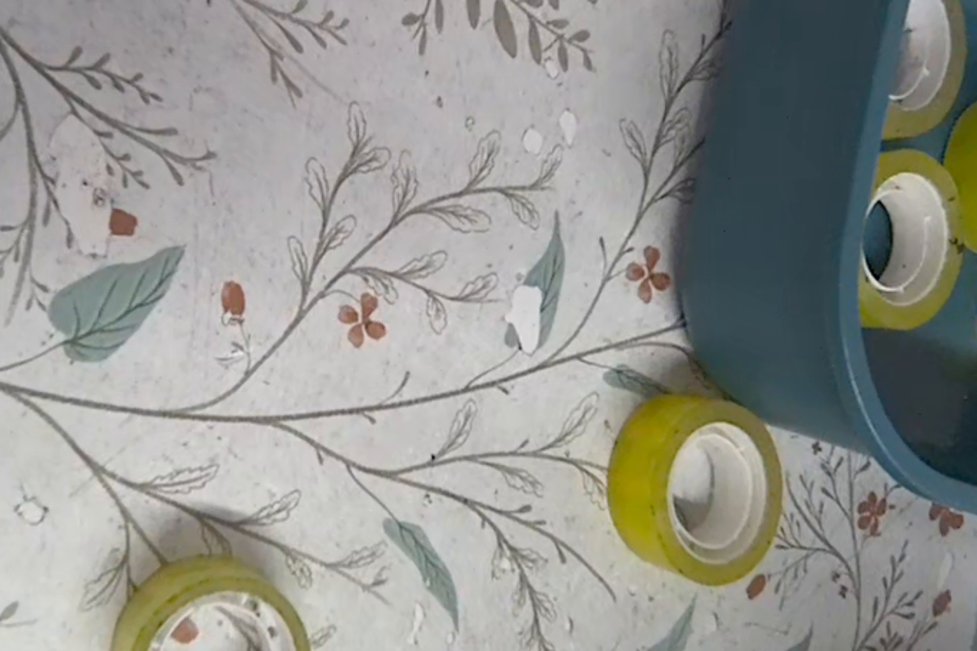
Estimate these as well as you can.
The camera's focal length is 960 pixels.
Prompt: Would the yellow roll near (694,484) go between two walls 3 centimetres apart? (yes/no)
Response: no

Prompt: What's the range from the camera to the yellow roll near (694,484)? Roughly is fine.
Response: about 27 centimetres

